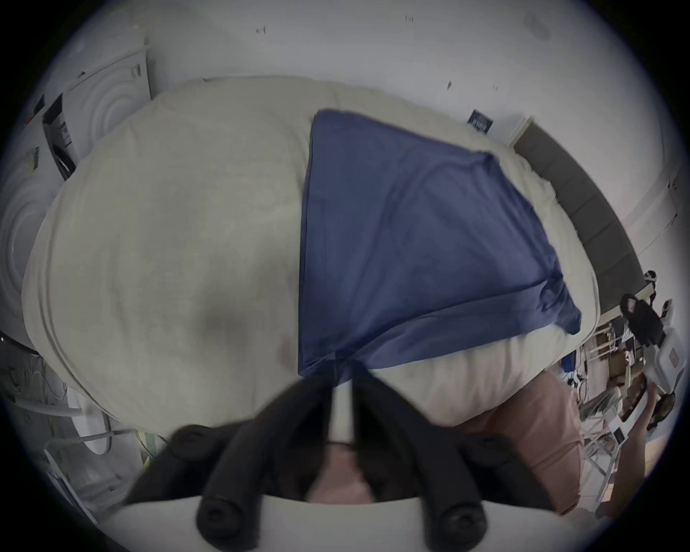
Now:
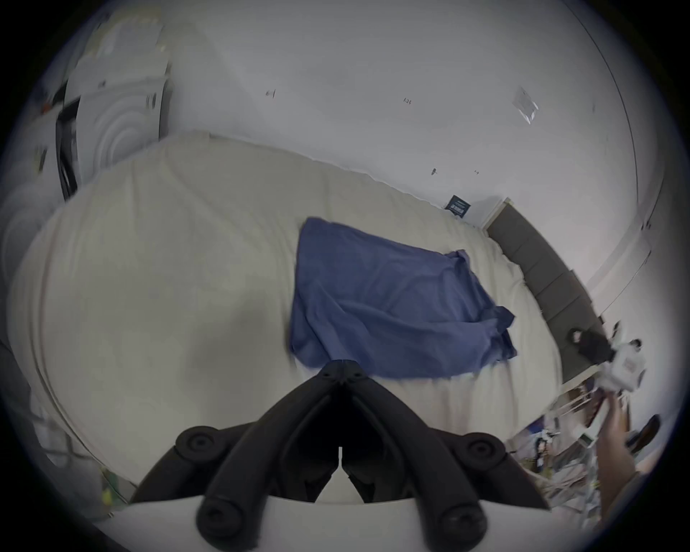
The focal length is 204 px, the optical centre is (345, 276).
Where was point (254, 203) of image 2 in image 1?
[258, 109]
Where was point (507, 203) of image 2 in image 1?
[531, 121]
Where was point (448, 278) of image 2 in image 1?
[480, 172]
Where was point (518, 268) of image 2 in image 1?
[550, 185]
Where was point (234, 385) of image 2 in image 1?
[235, 259]
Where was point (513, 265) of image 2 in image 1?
[544, 181]
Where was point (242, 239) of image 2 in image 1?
[247, 133]
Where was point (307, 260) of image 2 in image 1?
[321, 140]
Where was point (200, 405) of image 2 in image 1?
[193, 289]
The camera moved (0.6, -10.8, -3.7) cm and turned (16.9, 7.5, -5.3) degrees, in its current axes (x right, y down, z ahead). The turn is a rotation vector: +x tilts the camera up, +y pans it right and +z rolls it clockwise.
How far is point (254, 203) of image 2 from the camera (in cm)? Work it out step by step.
Match in image 1: (258, 109)
Lens distortion: too large to triangulate
Depth by eye ≈ 43.0 cm
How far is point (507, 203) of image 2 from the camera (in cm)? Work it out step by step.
Match in image 1: (531, 121)
Lens distortion: too large to triangulate
Depth by eye ≈ 105.8 cm
